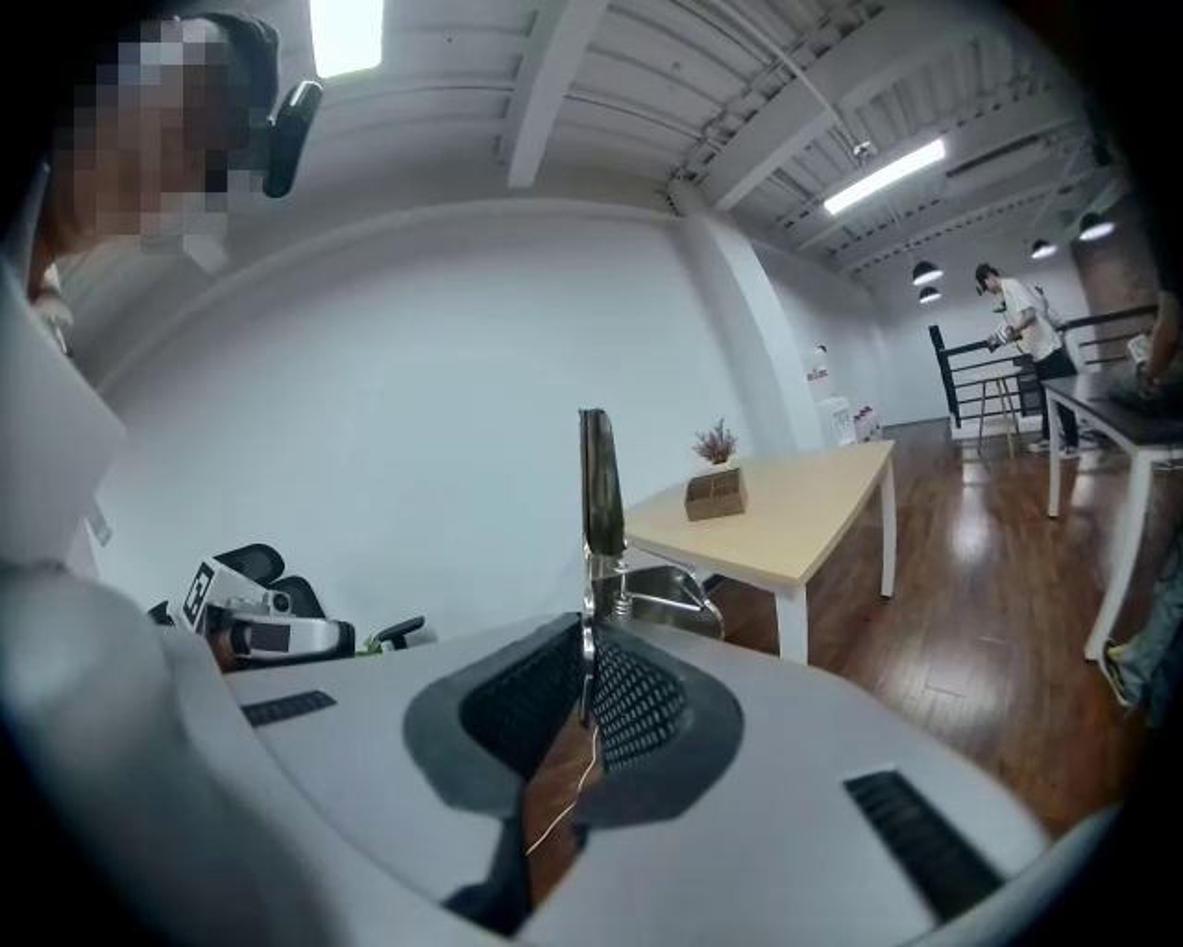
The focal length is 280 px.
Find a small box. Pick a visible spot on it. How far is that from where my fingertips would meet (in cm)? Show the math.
Where the fingertips would meet: at (578, 604), depth ≈ 10.7 cm
Small box: at (714, 492), depth ≈ 87.0 cm
Ahead = object depth - fingertip depth = 87.0 - 10.7 = 76.3 cm
Right of the fingertips ≈ 39.4 cm
Down from the fingertips ≈ 1.0 cm
Total distance = √(ahead² + right² + down²) = √(76.3² + 39.4² + 1.0²) = 85.9 cm
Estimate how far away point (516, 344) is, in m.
1.11
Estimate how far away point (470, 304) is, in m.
1.04
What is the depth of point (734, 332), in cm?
151.8
